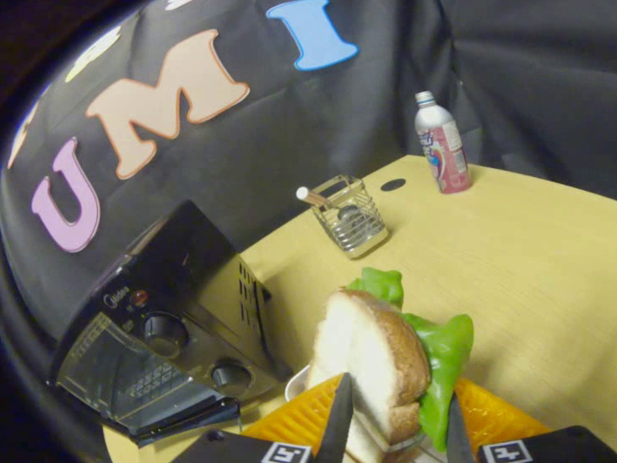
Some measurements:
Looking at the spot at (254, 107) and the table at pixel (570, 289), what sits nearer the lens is the table at pixel (570, 289).
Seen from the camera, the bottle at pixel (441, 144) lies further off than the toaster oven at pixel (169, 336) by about 19 centimeters.
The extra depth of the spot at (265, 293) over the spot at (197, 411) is 19 centimeters.
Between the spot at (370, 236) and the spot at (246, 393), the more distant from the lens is the spot at (370, 236).
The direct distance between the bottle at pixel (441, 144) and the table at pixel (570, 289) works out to 30 centimeters.
